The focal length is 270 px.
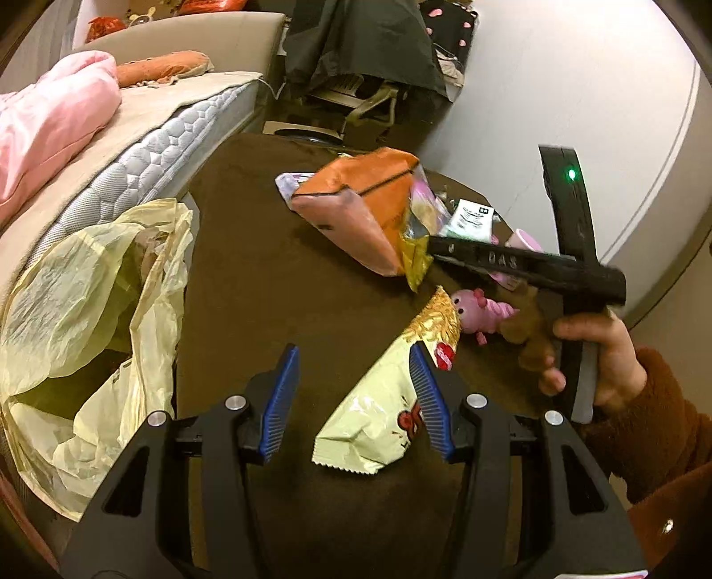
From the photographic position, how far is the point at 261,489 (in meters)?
0.103

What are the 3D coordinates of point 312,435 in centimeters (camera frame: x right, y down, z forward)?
(-2.2, 8.3, 13.2)

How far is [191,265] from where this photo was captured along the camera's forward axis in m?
0.176

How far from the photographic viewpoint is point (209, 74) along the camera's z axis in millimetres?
763

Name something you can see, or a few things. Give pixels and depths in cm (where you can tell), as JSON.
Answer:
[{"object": "orange bag", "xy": [356, 209], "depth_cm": 20.3}, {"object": "pink quilt", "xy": [49, 134]}, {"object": "mattress", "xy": [147, 152], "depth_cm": 31.3}, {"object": "pale snack wrapper", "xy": [392, 401], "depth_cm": 12.8}, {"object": "table", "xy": [267, 285], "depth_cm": 19.0}, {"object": "yellow trash bag", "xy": [85, 321]}]

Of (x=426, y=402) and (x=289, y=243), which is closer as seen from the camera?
(x=426, y=402)

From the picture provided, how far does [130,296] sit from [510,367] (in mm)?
386

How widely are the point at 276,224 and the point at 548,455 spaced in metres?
0.245

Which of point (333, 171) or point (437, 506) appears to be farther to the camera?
point (333, 171)

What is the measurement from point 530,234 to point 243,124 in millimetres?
1090

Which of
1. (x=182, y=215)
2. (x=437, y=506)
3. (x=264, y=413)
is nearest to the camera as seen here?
(x=264, y=413)

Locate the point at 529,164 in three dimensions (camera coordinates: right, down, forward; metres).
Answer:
(0.575, -0.390, 0.693)

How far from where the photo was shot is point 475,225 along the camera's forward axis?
0.978ft

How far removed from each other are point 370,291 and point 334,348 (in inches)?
2.51

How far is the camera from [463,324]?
20.8 centimetres

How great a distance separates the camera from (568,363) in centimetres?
15.7

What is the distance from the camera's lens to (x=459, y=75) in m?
1.009

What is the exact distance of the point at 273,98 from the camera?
1072 millimetres
